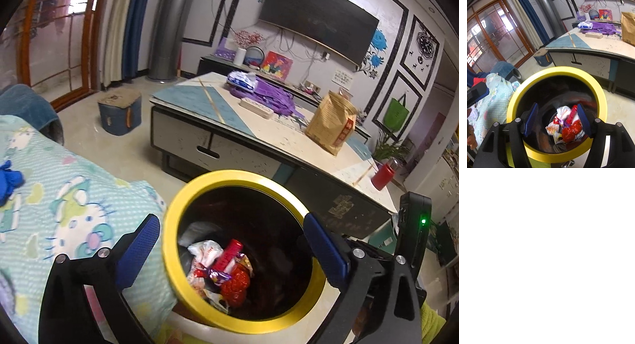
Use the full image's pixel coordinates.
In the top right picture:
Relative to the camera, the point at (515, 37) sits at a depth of 1685 millimeters.
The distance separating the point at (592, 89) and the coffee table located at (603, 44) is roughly 441 millimeters.
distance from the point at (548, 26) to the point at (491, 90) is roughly 2359 millimeters
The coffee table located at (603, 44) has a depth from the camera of 402 millimeters.
